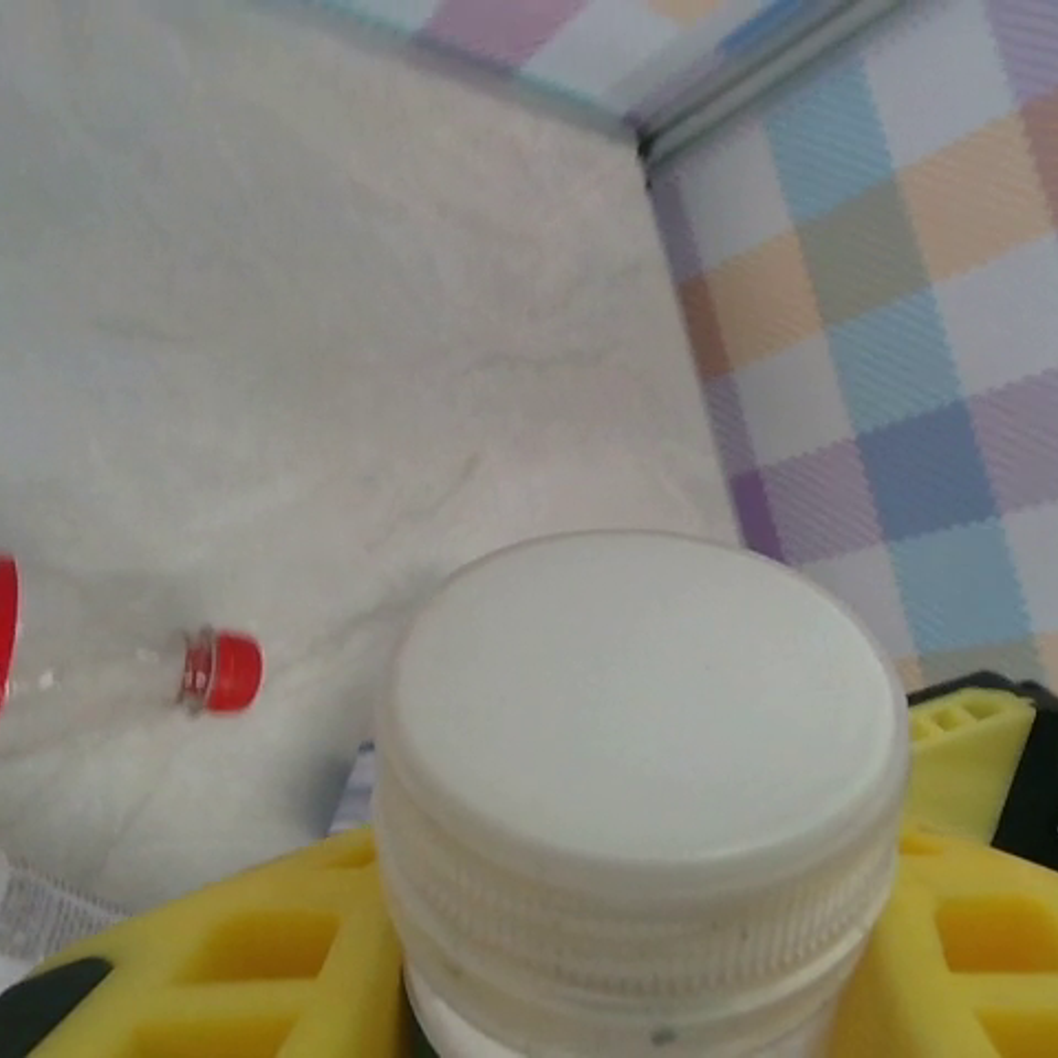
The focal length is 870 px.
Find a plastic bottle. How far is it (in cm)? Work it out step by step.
Position in the image: (642, 748)
Endpoints: (375, 795), (902, 795)
Span in the image = 902 − 375 = 527 px
Actual span ≈ 3.7 cm
Distance = focal length × actual span ÷ span in the image = 870 × 3.7 ÷ 527 = 6.1 cm
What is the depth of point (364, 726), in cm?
38.6
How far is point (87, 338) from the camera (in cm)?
33.7
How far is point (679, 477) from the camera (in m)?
0.615
